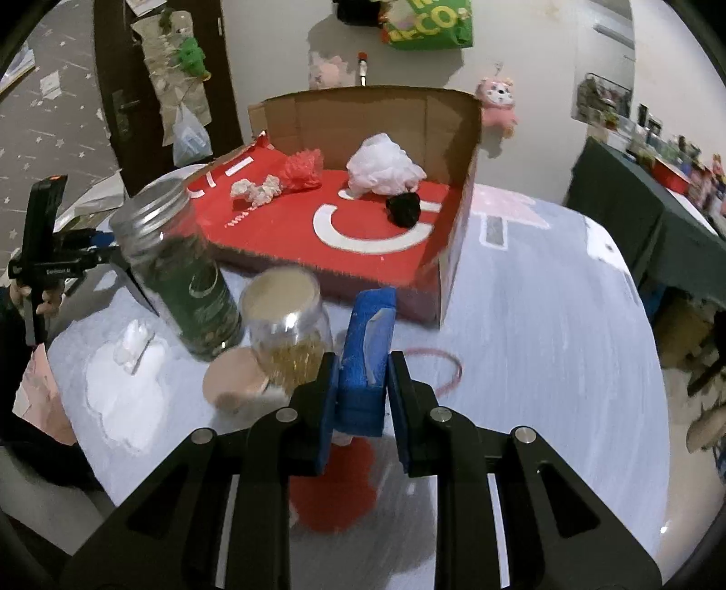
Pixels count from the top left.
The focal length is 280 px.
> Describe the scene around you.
A round table with a pale cloth holds jars, crumpled items and an open cardboard box with a red inside, while black gripper fingers close around a blue object in front. On the left, someone's hand holds another black device. Behind the table are a dark door, a pale wall with plush toys hanging on it, and a cluttered side table on the right.
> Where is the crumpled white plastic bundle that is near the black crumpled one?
In the open cardboard box
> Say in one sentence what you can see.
My black gripper holds a blue block-like object above a cloth-covered table with two lidded jars and an open box of crumpled items.
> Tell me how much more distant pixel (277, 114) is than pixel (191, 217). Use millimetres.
My estimate is 250 millimetres.
